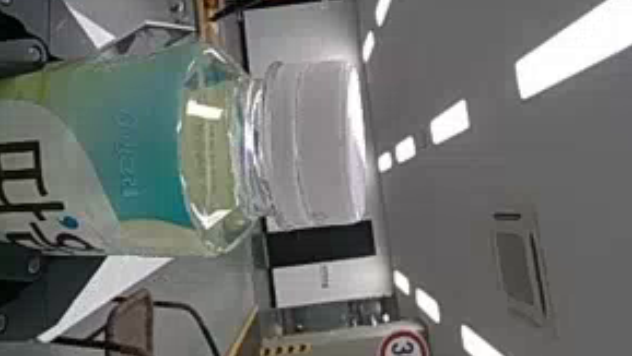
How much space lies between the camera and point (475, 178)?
4485mm

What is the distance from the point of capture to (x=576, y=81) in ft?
8.911

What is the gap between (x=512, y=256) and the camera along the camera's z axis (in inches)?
153.39

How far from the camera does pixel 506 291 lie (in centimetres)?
413.2

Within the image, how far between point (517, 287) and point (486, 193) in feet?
2.813

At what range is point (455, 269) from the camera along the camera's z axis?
5.449m

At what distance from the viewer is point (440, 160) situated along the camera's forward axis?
18.007 ft

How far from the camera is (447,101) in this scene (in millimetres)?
4950

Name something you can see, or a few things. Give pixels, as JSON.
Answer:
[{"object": "white-capped green bottle", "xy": [114, 160]}]

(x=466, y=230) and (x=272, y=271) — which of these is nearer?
(x=466, y=230)

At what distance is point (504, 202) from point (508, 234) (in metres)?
0.273

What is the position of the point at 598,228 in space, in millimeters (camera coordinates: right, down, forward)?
(1603, 285, 2717)

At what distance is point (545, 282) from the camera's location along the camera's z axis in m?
3.416

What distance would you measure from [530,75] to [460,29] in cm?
132.2

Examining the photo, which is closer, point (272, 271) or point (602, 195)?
point (602, 195)

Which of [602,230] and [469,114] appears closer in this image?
[602,230]

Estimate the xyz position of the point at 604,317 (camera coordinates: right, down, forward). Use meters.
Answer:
(1.660, 0.805, 2.768)

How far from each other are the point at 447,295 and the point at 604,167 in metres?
3.666
